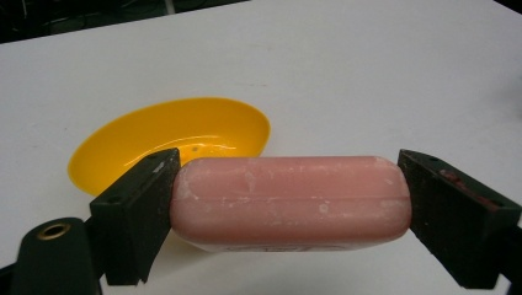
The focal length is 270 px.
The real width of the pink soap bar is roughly 0.028 m.
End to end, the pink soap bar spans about 0.071 m.
